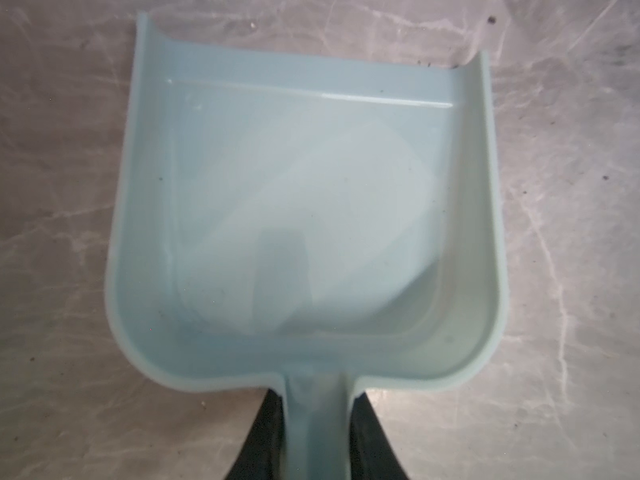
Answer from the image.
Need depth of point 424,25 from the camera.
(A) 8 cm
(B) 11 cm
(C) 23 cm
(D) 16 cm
(B)
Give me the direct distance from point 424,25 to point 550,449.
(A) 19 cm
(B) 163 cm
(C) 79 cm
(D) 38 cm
(A)
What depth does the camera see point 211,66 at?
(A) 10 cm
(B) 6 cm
(A)
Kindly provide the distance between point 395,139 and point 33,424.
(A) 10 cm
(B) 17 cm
(B)
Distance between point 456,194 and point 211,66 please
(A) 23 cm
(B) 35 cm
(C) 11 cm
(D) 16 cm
(C)
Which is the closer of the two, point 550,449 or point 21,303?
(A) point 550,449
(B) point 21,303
(B)
